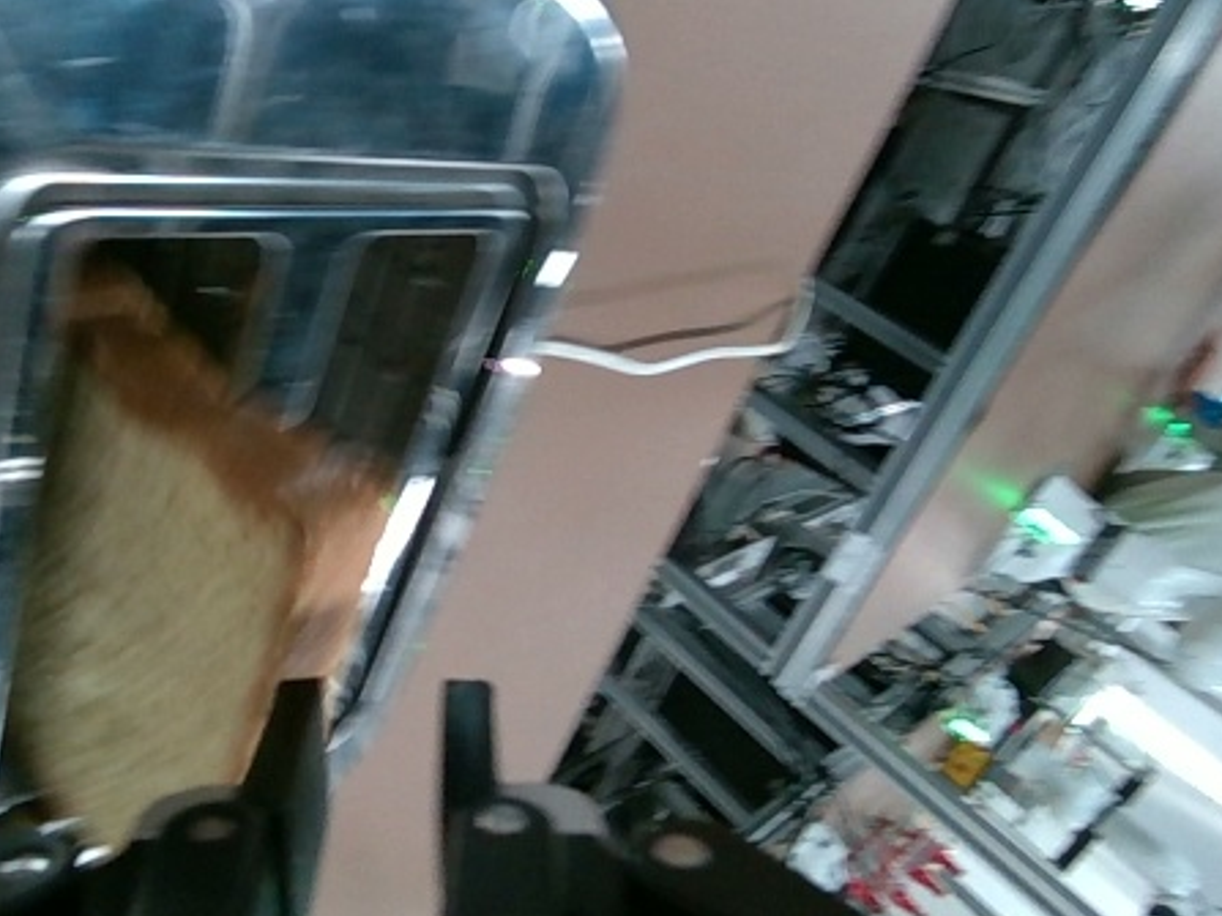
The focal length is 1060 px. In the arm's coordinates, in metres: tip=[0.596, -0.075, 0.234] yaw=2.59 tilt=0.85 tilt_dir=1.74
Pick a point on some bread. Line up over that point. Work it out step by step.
Bread: pixel (162, 611)
Where the gripper would land: (326, 662)
Error right in the picture: about -0.018 m
Error up in the picture: about 0.006 m
Picture right, in the arm's axes = (cos(yaw), sin(yaw)) = (cos(2.59), sin(2.59)) = (-0.852, 0.524)
Picture up, in the arm's axes = (-sin(yaw), cos(yaw)) = (-0.524, -0.852)
Move = error right * picture right + error up * picture up = -0.018 * (-0.852, 0.524) + 0.006 * (-0.524, -0.852) = (0.012, -0.015) m
Target = tip + move = (0.596, -0.075) + (0.012, -0.015) = (0.608, -0.090) m
Distance to move = sqrt(0.012^2 + (-0.015)^2) = 0.019 m
Lined up already (within 0.02 m)? 0.019 < 0.02, so yes
